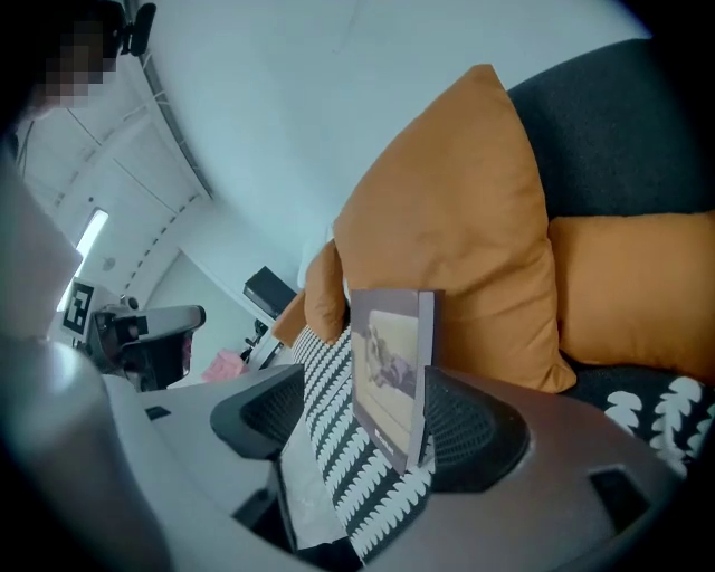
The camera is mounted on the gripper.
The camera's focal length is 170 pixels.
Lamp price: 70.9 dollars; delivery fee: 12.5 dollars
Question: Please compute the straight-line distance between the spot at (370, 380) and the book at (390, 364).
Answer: Roughly 6.4cm.

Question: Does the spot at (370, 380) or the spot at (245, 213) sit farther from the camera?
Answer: The spot at (245, 213).

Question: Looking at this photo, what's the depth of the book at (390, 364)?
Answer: Roughly 18.0cm.

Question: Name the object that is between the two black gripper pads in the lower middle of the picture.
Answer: A book

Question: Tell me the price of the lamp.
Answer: The lamp costs 70.9 dollars.

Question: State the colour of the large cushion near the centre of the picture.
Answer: The large cushion is orange.

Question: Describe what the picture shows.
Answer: A gripper reaches around a book standing on a black-and-white patterned surface, with orange cushions behind it in a white-walled room.

